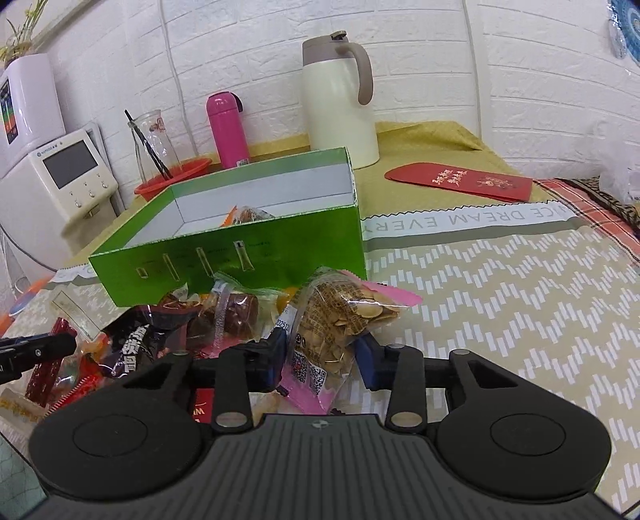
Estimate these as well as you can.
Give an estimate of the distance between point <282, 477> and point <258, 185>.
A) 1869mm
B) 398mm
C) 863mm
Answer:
B
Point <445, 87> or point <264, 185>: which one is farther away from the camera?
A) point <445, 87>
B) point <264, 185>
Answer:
A
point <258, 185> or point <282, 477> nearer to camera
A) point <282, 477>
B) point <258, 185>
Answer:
A
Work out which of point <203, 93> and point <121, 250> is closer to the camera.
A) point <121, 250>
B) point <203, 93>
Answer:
A
